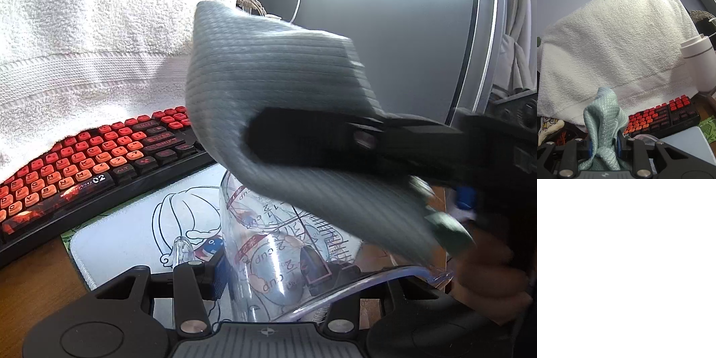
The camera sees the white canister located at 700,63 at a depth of twenty-eight centimetres.
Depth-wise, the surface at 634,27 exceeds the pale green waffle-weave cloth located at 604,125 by twenty-six centimetres.
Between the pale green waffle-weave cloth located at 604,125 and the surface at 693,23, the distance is forty centimetres.
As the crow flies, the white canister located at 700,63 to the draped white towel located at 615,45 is twenty-four centimetres.
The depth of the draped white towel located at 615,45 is thirty-eight centimetres.
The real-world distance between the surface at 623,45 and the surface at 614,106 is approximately twenty-nine centimetres.
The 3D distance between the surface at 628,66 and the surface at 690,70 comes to eighteen centimetres.
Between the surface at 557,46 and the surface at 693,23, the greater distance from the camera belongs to the surface at 557,46.
